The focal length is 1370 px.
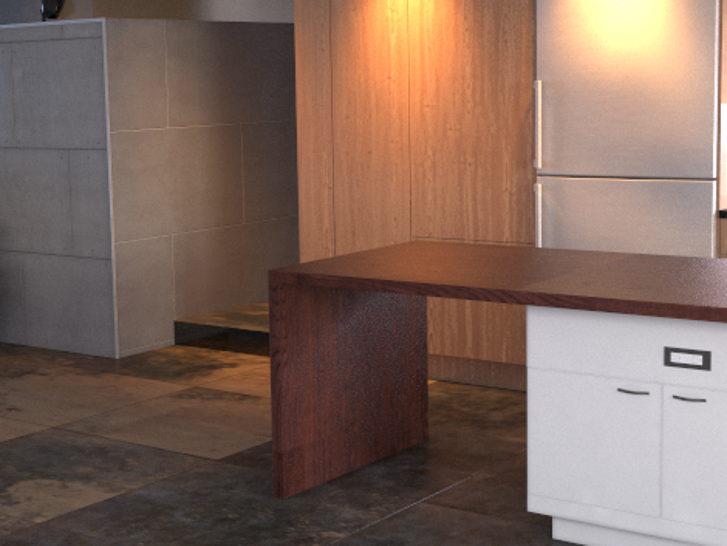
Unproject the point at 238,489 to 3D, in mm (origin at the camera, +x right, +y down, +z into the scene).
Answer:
(-533, 926, 5848)

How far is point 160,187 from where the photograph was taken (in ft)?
29.1

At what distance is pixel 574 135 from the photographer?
23.4ft

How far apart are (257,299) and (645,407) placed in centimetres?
521

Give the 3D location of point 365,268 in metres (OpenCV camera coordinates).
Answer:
(0.01, -0.02, 5.61)

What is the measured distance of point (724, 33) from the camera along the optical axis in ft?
22.1

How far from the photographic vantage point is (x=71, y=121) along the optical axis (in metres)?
8.60

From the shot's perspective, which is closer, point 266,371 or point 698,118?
point 698,118

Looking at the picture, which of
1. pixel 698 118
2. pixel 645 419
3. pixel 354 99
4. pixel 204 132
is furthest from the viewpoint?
pixel 204 132

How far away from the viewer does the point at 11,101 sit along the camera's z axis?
29.2 feet

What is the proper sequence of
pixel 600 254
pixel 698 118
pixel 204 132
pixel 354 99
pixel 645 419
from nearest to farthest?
pixel 645 419
pixel 600 254
pixel 698 118
pixel 354 99
pixel 204 132

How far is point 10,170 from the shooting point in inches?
354

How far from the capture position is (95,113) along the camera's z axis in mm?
8472

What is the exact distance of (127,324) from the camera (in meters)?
8.69

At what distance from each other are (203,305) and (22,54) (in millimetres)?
2065

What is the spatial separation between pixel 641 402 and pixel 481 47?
10.1ft

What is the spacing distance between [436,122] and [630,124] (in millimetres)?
1161

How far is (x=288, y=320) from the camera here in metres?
5.66

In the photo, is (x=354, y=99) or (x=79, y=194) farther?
(x=79, y=194)

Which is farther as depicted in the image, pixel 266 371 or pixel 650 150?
pixel 266 371

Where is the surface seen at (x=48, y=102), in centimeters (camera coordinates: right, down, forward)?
(-203, -110, 870)

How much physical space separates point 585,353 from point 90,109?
4.51 meters

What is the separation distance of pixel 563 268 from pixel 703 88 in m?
1.74
